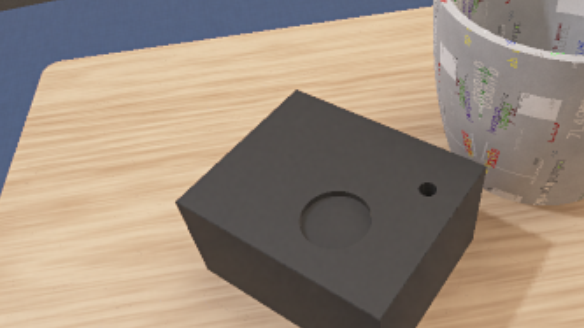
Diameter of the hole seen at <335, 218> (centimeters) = 3.4 cm
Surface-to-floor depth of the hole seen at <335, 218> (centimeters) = 0.4 cm
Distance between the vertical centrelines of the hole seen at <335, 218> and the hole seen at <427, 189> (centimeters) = 4.6 cm
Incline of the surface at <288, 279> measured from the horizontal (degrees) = 90°
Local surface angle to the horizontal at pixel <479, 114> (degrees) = 84°
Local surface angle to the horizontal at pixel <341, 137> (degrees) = 0°
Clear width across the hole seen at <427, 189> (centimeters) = 0.9 cm
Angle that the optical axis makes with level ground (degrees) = 46°
